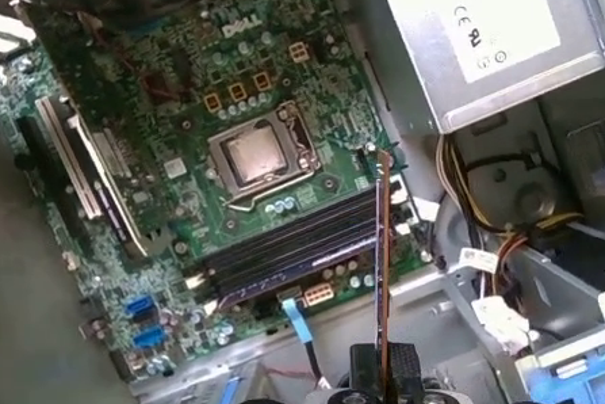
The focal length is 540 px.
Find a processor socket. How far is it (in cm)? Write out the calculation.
Location: (264, 153)
Endpoints: (220, 178), (308, 137)
Apparent size = √((308 - 220)² + (178 - 137)²) = 97 px
Real size ≈ 6.7 cm
Distance = focal length · real size / apparent size = 540 · 6.7 / 97 = 37.3 cm
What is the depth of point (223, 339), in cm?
38.6
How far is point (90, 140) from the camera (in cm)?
30.0
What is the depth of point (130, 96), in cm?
36.8
